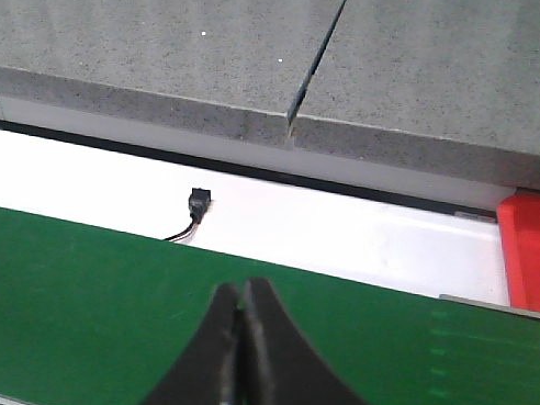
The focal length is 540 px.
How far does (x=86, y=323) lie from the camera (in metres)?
0.369

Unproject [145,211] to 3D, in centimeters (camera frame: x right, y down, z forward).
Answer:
(-12.9, 0.9, 55.6)

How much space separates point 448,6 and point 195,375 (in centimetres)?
76.6

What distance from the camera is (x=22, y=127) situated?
0.652 meters

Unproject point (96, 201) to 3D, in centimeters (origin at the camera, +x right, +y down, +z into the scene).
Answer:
(-18.4, -0.1, 56.4)

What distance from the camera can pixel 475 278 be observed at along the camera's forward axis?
1.663ft

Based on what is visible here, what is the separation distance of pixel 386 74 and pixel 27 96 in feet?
1.318

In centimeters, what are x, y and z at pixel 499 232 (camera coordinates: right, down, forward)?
(21.0, 2.7, 51.6)

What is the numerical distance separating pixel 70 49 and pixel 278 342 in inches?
23.91

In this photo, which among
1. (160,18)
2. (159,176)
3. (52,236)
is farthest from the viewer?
(160,18)

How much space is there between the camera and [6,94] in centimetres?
60.4

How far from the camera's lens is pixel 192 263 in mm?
411

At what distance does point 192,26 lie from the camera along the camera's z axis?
2.190ft

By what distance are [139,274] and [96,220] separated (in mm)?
167

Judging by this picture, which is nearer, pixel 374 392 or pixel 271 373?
pixel 271 373

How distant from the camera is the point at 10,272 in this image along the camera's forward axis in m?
0.399

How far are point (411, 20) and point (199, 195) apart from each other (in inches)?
14.69

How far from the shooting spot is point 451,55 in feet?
2.067

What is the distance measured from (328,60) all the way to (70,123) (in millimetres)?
308

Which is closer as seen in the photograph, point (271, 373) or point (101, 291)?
point (271, 373)

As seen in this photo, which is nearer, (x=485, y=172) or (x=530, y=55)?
(x=485, y=172)

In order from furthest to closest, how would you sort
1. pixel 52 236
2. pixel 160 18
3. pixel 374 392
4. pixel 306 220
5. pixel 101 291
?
pixel 160 18 → pixel 306 220 → pixel 52 236 → pixel 101 291 → pixel 374 392

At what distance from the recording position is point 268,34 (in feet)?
2.156
